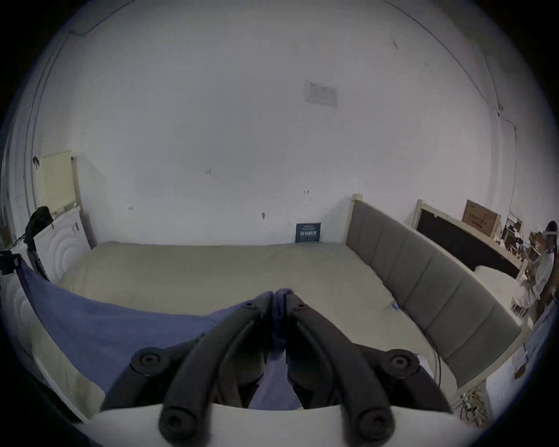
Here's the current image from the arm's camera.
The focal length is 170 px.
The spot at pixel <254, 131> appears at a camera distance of 0.839 meters.
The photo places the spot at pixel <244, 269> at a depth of 0.811 meters.
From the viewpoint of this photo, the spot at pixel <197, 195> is 0.922 meters away.
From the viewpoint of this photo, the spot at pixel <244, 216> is 1.026 meters away.
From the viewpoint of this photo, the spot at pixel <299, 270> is 0.815 meters away.
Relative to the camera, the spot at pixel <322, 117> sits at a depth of 0.852 meters.
